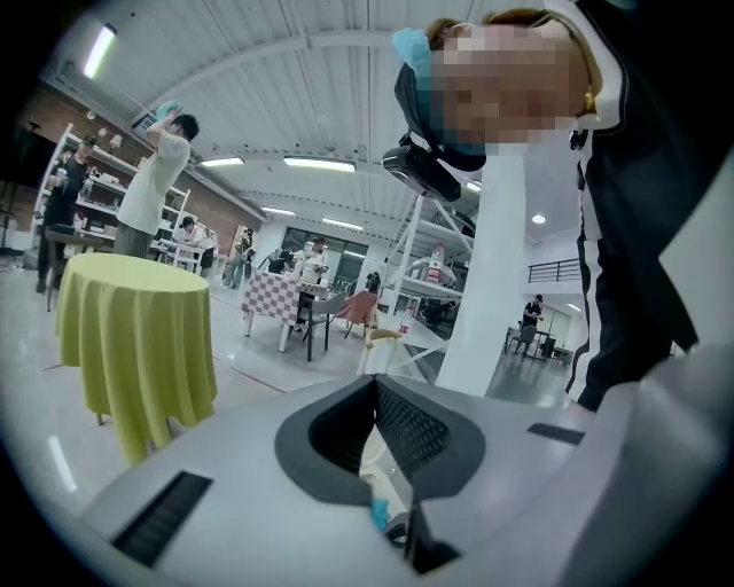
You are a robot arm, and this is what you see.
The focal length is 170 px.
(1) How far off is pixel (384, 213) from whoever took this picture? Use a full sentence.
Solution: The distance from the camera to pixel (384, 213) is 4.32 metres.
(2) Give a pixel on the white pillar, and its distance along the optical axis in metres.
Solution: (486, 288), 0.94 metres
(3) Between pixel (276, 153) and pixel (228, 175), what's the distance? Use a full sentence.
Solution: Pixel (228, 175) lies at a distance from pixel (276, 153) of about 2.40 metres.
